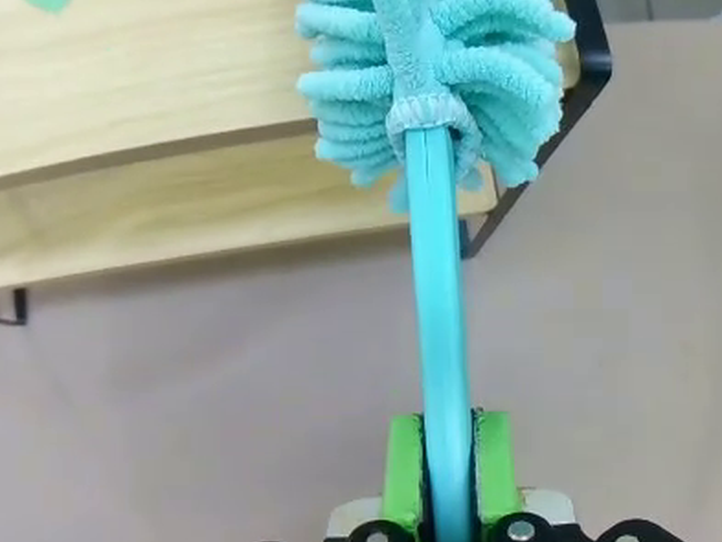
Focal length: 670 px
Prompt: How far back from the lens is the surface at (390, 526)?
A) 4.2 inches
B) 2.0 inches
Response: A

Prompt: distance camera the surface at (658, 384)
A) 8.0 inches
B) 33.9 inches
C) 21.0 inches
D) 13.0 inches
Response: C

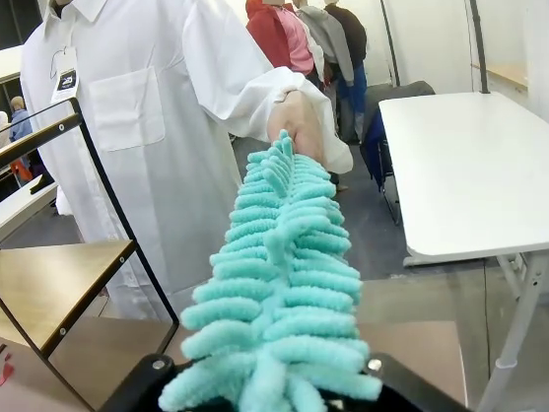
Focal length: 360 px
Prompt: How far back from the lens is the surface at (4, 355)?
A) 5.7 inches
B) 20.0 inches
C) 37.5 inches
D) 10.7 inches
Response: B

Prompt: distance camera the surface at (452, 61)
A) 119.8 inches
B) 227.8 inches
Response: A

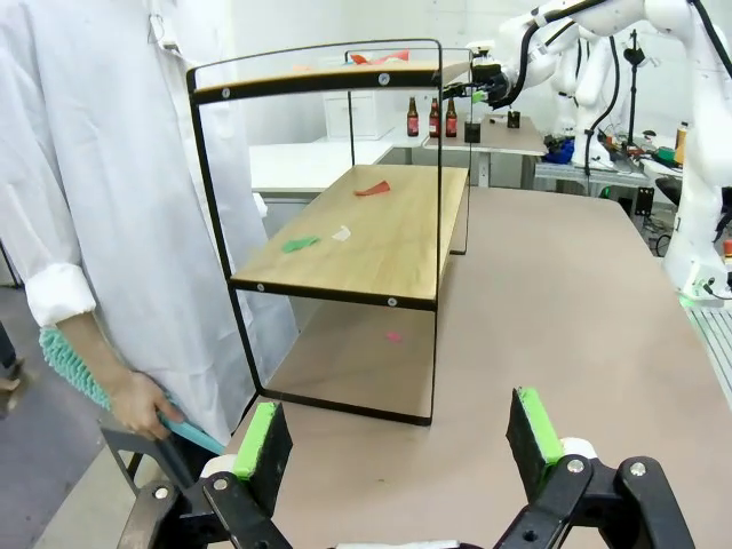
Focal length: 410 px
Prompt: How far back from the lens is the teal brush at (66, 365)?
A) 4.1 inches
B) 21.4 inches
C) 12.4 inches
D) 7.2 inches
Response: B

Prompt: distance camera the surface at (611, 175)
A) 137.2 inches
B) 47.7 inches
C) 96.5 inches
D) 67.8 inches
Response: D

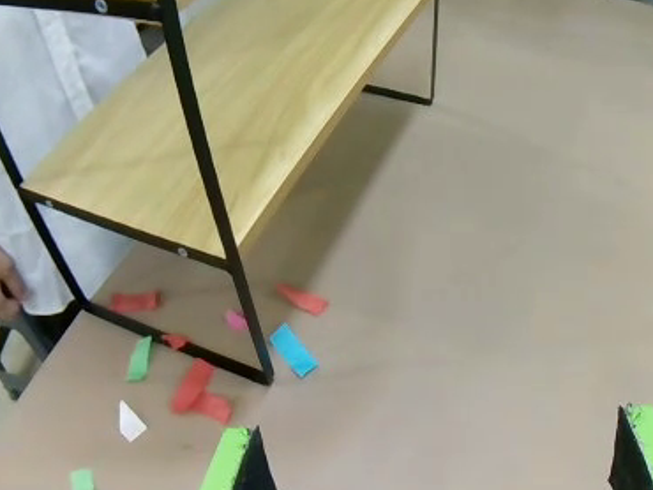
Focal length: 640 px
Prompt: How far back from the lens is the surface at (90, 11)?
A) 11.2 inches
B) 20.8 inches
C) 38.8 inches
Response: A

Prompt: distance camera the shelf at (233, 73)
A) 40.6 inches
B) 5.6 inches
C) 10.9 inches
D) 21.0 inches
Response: D

